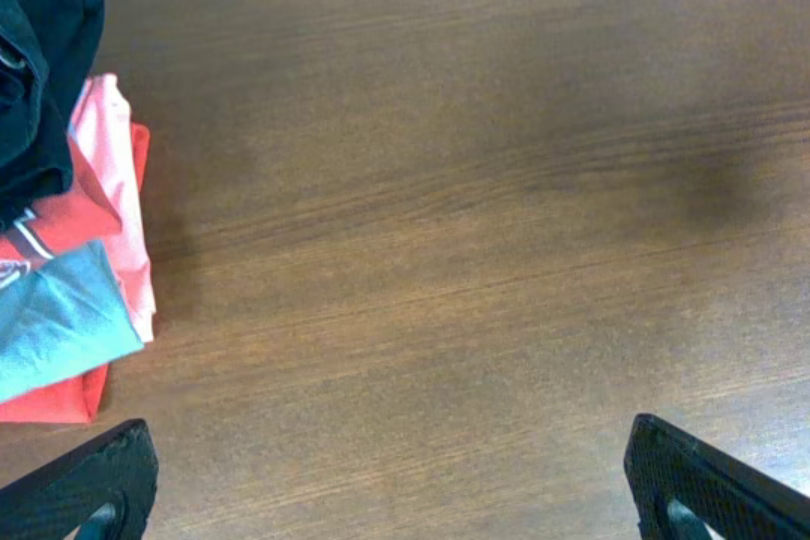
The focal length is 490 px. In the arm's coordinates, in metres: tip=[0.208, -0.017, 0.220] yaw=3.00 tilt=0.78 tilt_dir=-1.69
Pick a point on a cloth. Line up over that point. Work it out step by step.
Cloth: at (0, 57)
Going straight down, the gripper lands at: (398, 435)
Gap right in the picture ≈ -0.170 m
Gap up in the picture ≈ 0.153 m
Picture right, in the arm's axes = (cos(yaw), sin(yaw)) = (cos(3.00), sin(3.00)) = (-0.990, 0.141)
Picture up, in the arm's axes = (-sin(yaw), cos(yaw)) = (-0.141, -0.990)
Move = gap right × picture right + gap up × picture up = -0.170 × (-0.990, 0.141) + 0.153 × (-0.141, -0.990) = (0.147, -0.175) m
New position = tip + move = (0.208, -0.017) + (0.147, -0.175) = (0.355, -0.192) m
Length of the move = √(0.147² + (-0.175)²) = 0.229 m
Lined up to begin with (within 0.02 m)? 0.229 ≥ 0.02, so no
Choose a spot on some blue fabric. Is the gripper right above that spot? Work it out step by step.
Blue fabric: at (51, 329)
Going straight down, the gripper lands at: (398, 435)
Gap right in the picture ≈ -0.198 m
Gap up in the picture ≈ 0.056 m
Picture right, in the arm's axes = (cos(yaw), sin(yaw)) = (cos(3.00), sin(3.00)) = (-0.990, 0.141)
Picture up, in the arm's axes = (-sin(yaw), cos(yaw)) = (-0.141, -0.990)
Move = gap right × picture right + gap up × picture up = -0.198 × (-0.990, 0.141) + 0.056 × (-0.141, -0.990) = (0.188, -0.083) m
New position = tip + move = (0.208, -0.017) + (0.188, -0.083) = (0.396, -0.100) m
Length of the move = √(0.188² + (-0.083)²) = 0.206 m
Lined up (within 0.02 m)? 0.206 ≥ 0.02, so no
